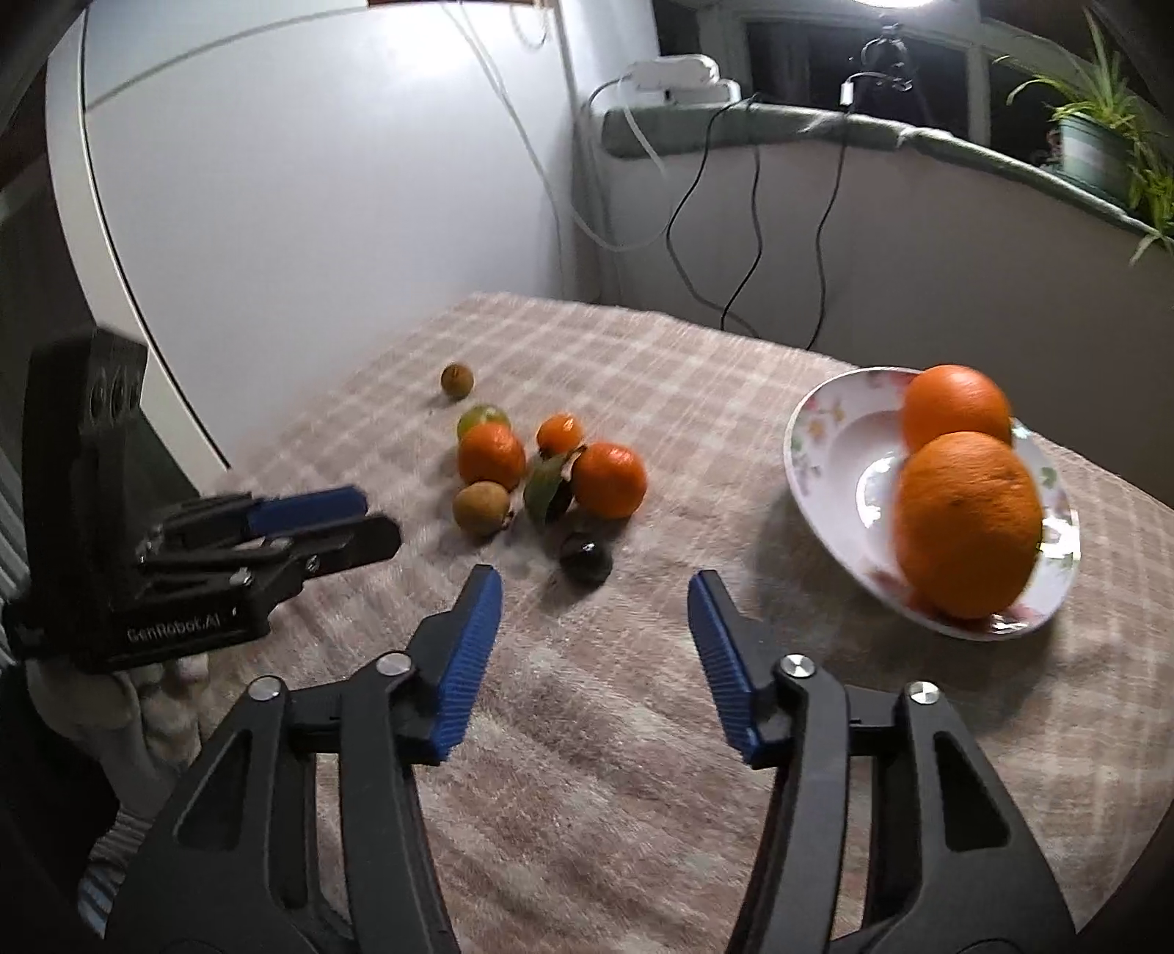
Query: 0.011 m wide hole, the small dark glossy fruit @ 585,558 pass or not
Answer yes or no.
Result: No
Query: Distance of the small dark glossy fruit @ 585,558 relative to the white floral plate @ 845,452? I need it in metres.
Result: ~0.148 m
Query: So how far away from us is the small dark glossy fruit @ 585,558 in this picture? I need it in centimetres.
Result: ~19.1 cm
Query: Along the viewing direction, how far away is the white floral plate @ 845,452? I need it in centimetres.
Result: ~21.5 cm
